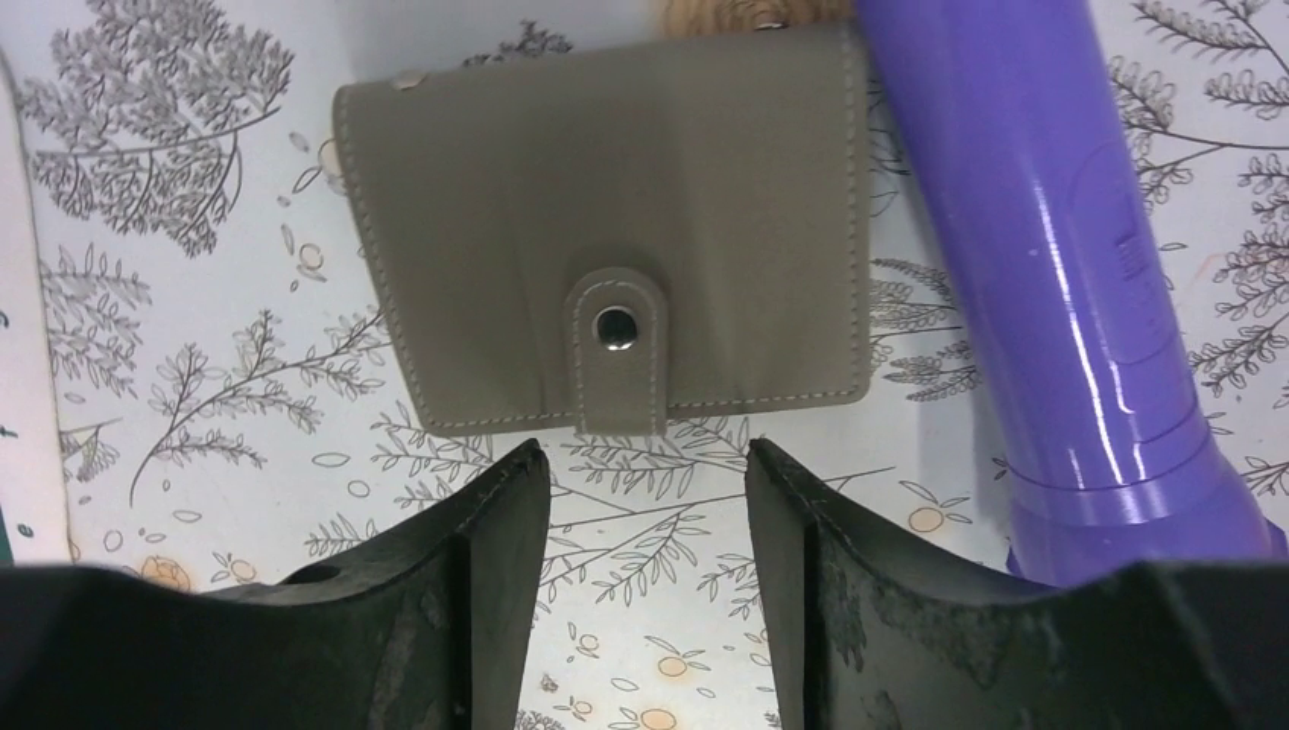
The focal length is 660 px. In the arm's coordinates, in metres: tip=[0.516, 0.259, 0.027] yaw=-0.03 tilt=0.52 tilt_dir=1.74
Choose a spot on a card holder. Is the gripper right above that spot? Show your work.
Card holder: at (610, 196)
Going straight down, the gripper lands at: (648, 449)
Error right in the picture ~ -0.008 m
Error up in the picture ~ 0.057 m
Picture right, in the arm's axes = (cos(yaw), sin(yaw)) = (cos(-0.03), sin(-0.03)) = (1.000, -0.030)
Picture up, in the arm's axes = (-sin(yaw), cos(yaw)) = (0.030, 1.000)
Move = error right * picture right + error up * picture up = -0.008 * (1.000, -0.030) + 0.057 * (0.030, 1.000) = (-0.006, 0.057) m
Goal = tip + move = (0.516, 0.259) + (-0.006, 0.057) = (0.510, 0.316) m
Length of the move = sqrt((-0.006)**2 + 0.057**2) = 0.057 m
Lined up (within 0.02 m)? 0.057 >= 0.02, so no
